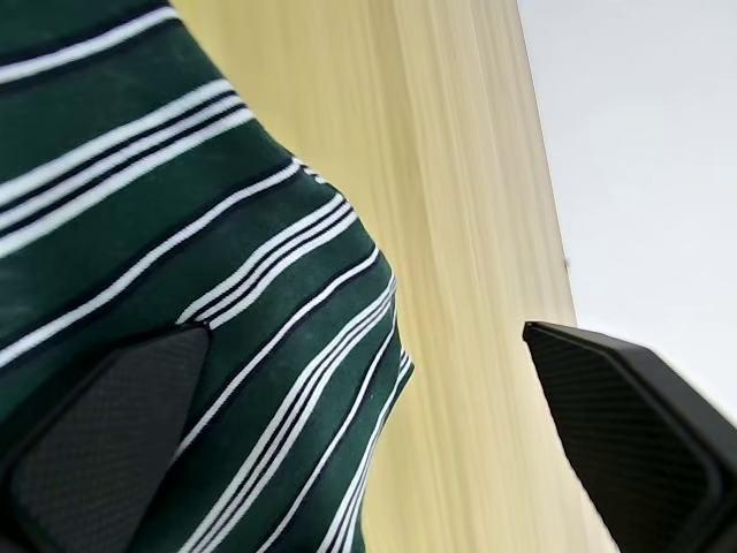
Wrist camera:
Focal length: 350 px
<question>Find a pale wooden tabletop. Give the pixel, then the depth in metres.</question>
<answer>x=462, y=173, 0.277 m</answer>
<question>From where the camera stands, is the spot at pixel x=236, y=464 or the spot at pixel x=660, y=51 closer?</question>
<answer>The spot at pixel x=236, y=464.</answer>
